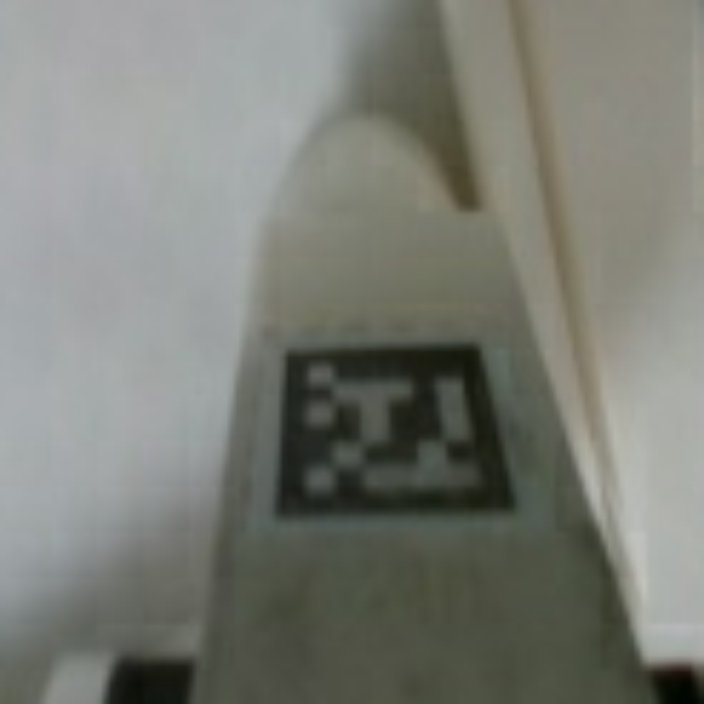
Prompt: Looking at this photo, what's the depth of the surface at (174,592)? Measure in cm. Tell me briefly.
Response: The camera is separated from the surface at (174,592) by 15.3 cm.

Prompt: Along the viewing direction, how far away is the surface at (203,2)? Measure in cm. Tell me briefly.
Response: The surface at (203,2) appears at a camera distance of 13.5 cm.

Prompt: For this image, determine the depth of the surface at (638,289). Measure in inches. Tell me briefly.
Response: In this image, the depth of the surface at (638,289) is roughly 4.7 in.

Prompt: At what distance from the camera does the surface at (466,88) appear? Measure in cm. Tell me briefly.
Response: Measured from the camera, the surface at (466,88) is 12.1 cm away.

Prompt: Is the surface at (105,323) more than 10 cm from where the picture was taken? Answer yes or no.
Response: Yes

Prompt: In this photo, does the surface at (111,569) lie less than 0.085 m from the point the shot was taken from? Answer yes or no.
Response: No

